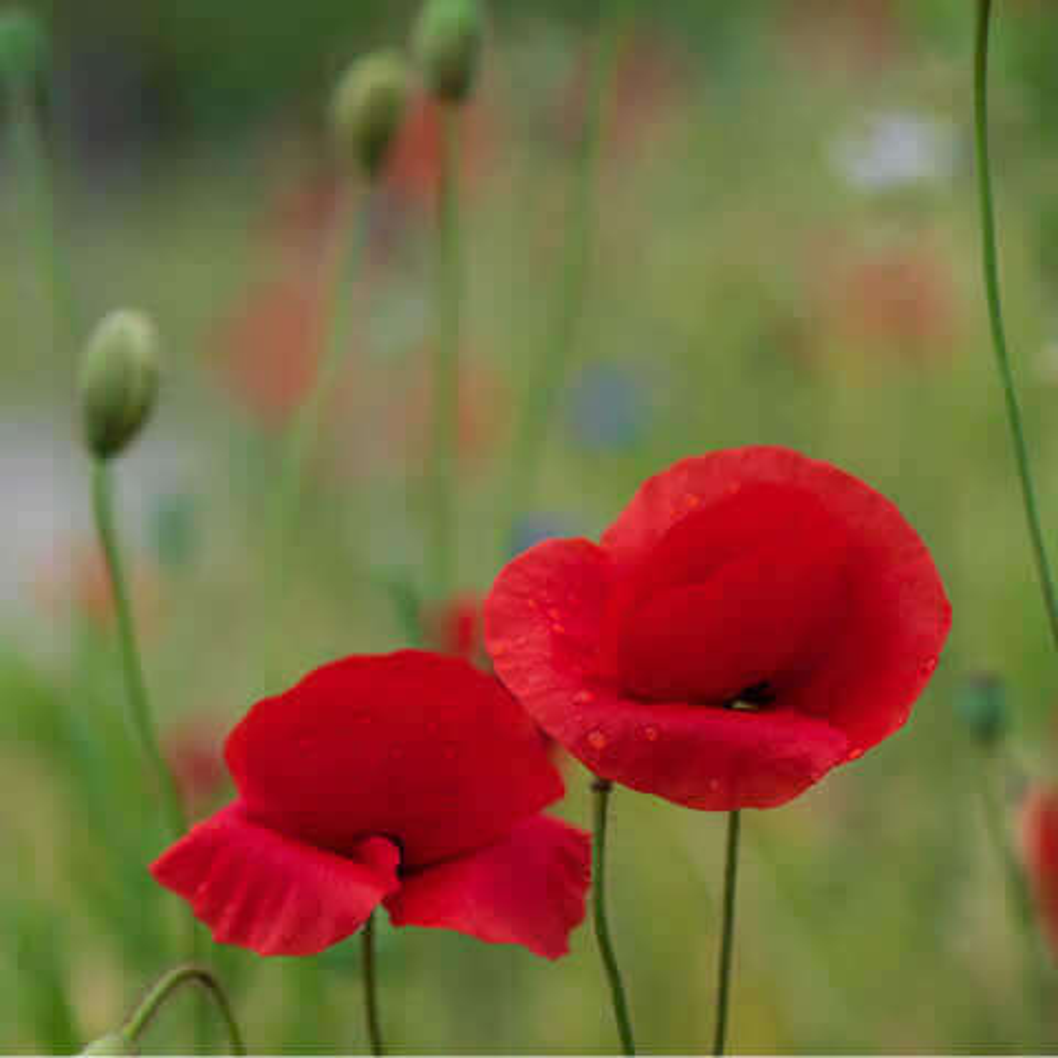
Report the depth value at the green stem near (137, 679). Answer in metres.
0.377 metres
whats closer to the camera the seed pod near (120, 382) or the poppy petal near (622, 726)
The poppy petal
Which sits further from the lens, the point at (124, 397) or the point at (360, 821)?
The point at (124, 397)
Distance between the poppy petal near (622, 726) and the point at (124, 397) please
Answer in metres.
0.114 metres
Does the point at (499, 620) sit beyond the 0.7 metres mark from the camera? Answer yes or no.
No
